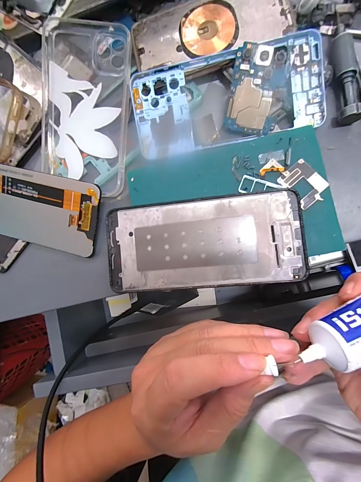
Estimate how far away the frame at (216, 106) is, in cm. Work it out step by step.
Endpoints: (133, 114), (324, 74)
Actual size ≈ 17.4 cm
Size in pixels = √((324 - 133)² + (114 - 74)²) = 195 px
Focal length ≈ 220 px
Distance = focal length · actual size / size in pixels = 220 · 17.4 / 195 = 19.6 cm
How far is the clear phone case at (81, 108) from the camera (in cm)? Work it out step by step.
Endpoints: (108, 22), (103, 197)
Actual size ≈ 16.8 cm
Size in pixels = √((108 - 103)² + (197 - 22)²) = 175 px
Distance = focal length · actual size / size in pixels = 220 · 16.8 / 175 = 21.1 cm
